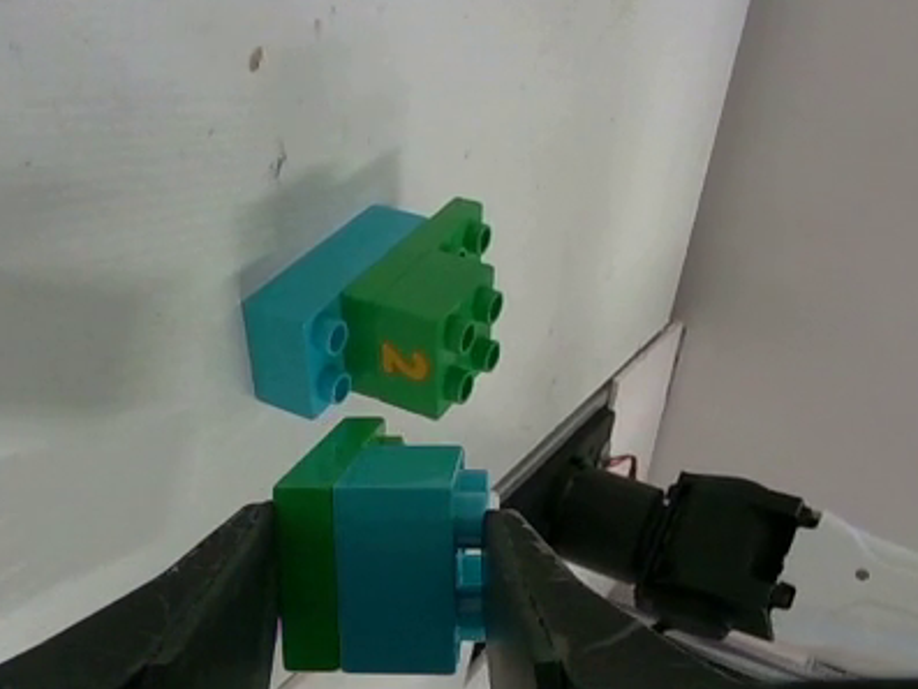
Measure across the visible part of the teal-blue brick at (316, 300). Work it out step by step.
Real size ≈ 5.8 cm
Edge pixels: (273, 402), (351, 219)
Size in pixels = √((351 − 273)² + (402 − 219)²) = 199 px
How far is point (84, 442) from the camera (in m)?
0.193
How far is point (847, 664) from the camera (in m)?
0.454
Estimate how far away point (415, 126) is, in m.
0.277
